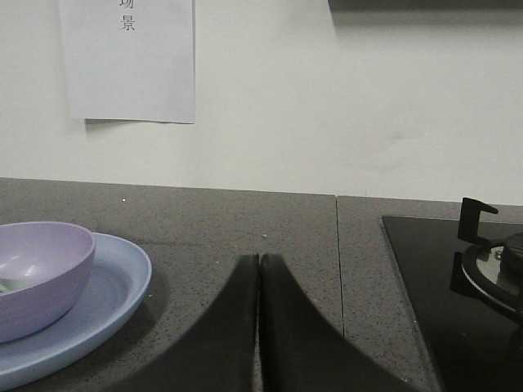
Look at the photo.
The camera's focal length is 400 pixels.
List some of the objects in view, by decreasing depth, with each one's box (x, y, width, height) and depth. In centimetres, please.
- white paper sheet: [60, 0, 135, 123], 66.5 cm
- light blue plate: [0, 234, 152, 157], 38.7 cm
- purple bowl: [0, 222, 96, 121], 37.0 cm

